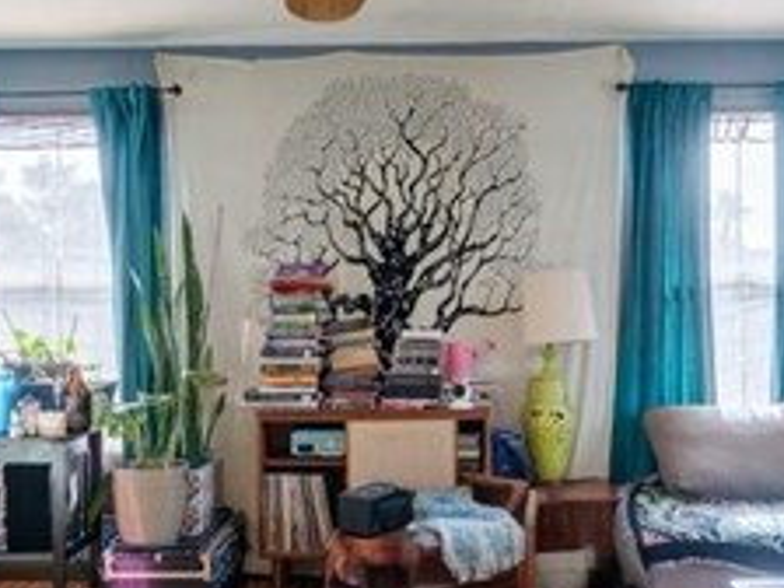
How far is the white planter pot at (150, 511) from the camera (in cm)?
364.1
